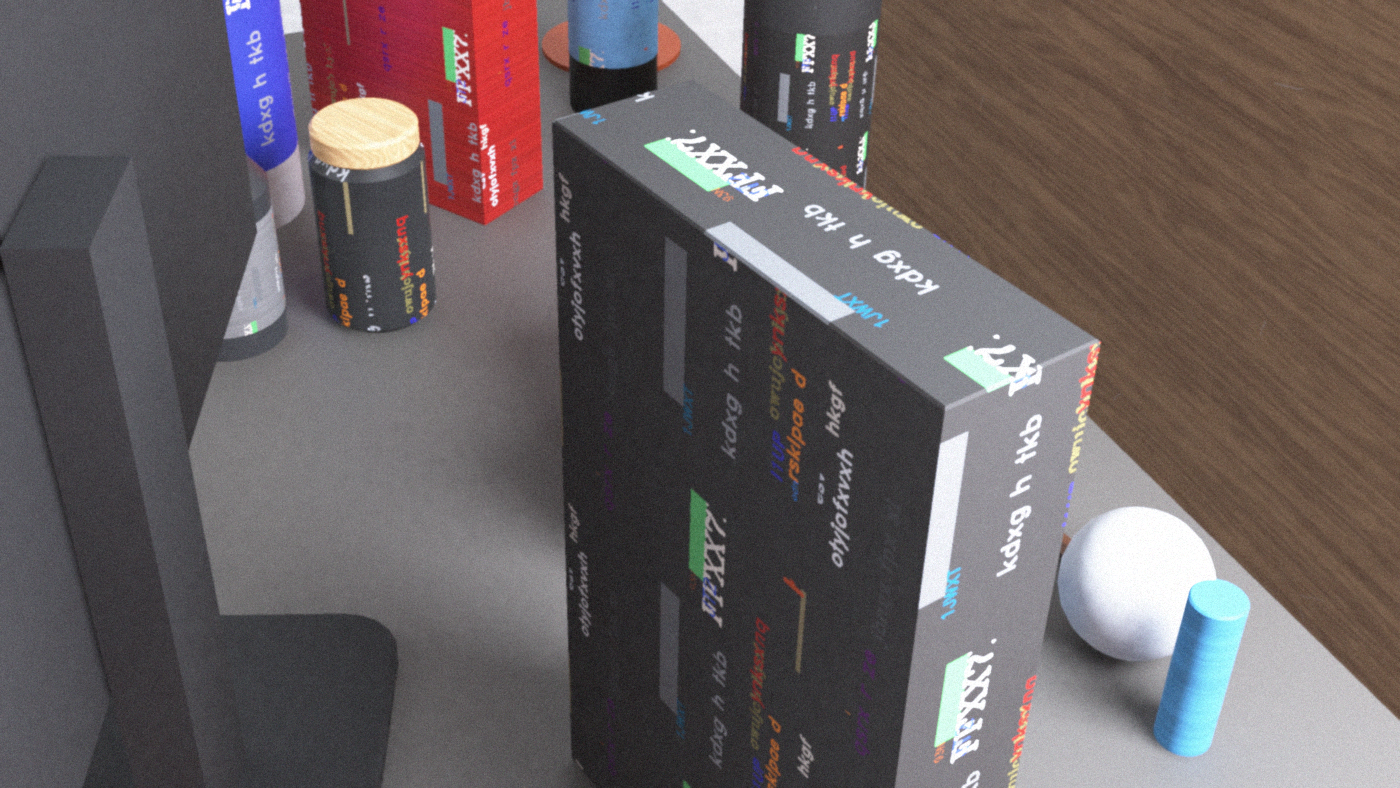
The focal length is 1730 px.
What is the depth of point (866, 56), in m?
0.95
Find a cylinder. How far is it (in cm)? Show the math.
Location: (1200, 666)
Endpoints: (1171, 660), (1229, 675)
Span in the image = √((1229 − 1171)² + (675 − 660)²) = 60 px
True span ≈ 2.3 cm
Depth = focal length × true span / span in the image = 1730 × 2.3 / 60 = 66.3 cm
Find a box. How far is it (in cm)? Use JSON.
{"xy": [795, 467], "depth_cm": 48.6}
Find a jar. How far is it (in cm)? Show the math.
Location: (372, 214)
Endpoints: (359, 98), (385, 332)
Span in the image = √((385 − 359)² + (332 − 98)²) = 235 px
True span ≈ 12.6 cm
Depth = focal length × true span / span in the image = 1730 × 12.6 / 235 = 92.8 cm
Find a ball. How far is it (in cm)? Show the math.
Location: (1131, 581)
Endpoints: (1093, 646), (1168, 514)
Span in the image = √((1168 − 1093)² + (646 − 514)²) = 152 px
True span ≈ 6.5 cm
Depth = focal length × true span / span in the image = 1730 × 6.5 / 152 = 74.0 cm
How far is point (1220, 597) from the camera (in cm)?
68.0
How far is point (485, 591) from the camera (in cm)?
78.9
